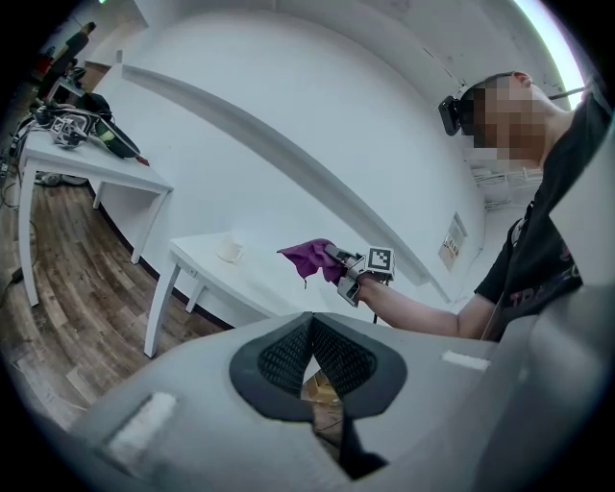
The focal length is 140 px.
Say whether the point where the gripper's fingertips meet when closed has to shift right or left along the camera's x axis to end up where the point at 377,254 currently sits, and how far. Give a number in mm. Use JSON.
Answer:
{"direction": "right", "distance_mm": 150}

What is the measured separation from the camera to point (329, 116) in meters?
0.82

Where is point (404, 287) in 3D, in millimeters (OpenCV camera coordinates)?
(927, 449, 1269)

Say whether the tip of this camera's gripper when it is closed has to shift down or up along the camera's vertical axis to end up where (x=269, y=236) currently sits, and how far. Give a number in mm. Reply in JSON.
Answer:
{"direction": "up", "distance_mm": 93}

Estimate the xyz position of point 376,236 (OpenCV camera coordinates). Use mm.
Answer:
(542, -47, 1142)

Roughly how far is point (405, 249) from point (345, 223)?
57.7 cm

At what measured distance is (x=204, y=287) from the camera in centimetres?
91.3

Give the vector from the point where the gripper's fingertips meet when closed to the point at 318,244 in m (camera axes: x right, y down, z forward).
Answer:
(0.016, -0.048, 0.309)

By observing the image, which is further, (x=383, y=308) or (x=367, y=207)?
(x=367, y=207)

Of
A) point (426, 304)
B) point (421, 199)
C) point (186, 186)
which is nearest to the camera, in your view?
point (186, 186)

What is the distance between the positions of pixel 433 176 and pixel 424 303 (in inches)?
51.32

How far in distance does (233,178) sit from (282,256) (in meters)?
0.65

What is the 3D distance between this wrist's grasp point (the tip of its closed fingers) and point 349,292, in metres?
0.26

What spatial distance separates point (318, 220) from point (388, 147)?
0.80 m

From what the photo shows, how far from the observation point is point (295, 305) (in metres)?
0.62

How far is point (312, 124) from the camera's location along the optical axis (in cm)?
81.2

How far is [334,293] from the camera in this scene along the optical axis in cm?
113.1

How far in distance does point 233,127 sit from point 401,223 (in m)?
1.46

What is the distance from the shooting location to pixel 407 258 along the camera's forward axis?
3.990ft

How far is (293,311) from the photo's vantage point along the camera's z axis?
55.5 cm

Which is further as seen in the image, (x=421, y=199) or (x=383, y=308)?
(x=421, y=199)

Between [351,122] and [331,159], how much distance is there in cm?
37.1

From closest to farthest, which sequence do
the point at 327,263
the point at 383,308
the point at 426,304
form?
1. the point at 383,308
2. the point at 327,263
3. the point at 426,304

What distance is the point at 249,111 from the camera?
721mm

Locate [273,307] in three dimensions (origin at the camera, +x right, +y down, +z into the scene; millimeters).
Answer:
(-132, 231, 488)

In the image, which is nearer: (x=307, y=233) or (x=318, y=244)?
(x=318, y=244)

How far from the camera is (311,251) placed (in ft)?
1.36
